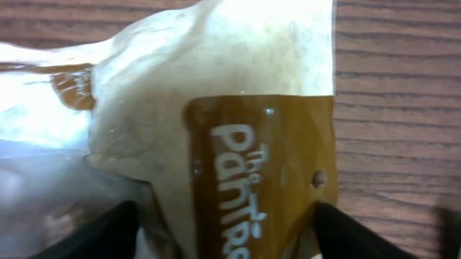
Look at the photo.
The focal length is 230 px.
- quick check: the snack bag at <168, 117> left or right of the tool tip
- I'm going with left.
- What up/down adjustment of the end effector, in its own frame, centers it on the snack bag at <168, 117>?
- Move 0.039 m up.
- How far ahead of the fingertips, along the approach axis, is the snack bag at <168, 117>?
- About 0.009 m along the axis.
